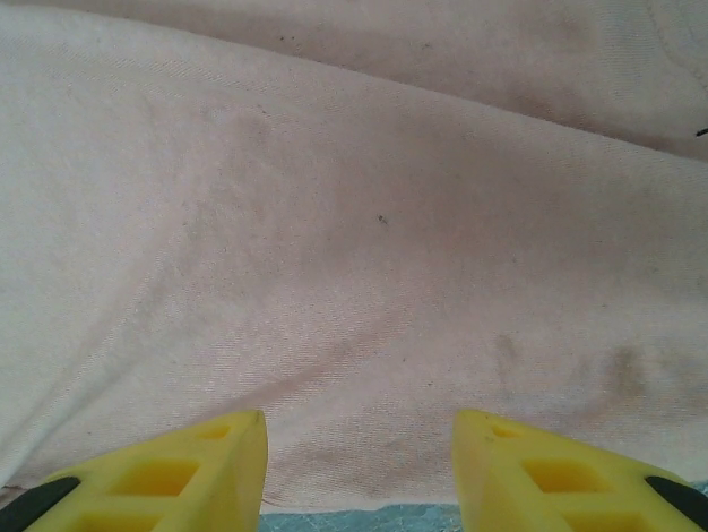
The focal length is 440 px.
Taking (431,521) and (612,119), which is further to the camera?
(431,521)

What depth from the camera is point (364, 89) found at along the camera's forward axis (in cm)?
13.7

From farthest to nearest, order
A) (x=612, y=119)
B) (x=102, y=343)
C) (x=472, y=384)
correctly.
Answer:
1. (x=102, y=343)
2. (x=472, y=384)
3. (x=612, y=119)

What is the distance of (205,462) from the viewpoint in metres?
0.069

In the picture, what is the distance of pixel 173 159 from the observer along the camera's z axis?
0.155 meters

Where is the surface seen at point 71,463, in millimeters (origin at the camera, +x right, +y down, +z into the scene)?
(-119, 83, 186)

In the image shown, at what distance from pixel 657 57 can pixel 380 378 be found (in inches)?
4.87

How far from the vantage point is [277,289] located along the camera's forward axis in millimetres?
153

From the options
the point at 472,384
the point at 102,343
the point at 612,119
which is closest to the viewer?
the point at 612,119

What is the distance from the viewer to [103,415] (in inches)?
6.99

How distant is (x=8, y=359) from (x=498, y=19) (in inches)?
8.85

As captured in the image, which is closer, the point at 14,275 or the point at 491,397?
the point at 491,397

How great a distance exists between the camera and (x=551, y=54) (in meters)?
0.123

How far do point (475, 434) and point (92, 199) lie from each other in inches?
6.18

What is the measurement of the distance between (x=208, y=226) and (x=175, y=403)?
0.230 feet

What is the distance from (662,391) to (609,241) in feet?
0.156

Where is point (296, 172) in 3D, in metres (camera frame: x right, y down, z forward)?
(-0.019, -0.031, 0.145)

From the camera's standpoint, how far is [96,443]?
0.181 meters

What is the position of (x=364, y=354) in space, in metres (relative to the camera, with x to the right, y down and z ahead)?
(0.004, 0.030, 0.149)

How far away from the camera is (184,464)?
2.77 inches

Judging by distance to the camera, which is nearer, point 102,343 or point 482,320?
point 482,320

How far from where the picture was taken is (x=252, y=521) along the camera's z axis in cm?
8.3

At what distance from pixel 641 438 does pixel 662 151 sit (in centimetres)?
8.5
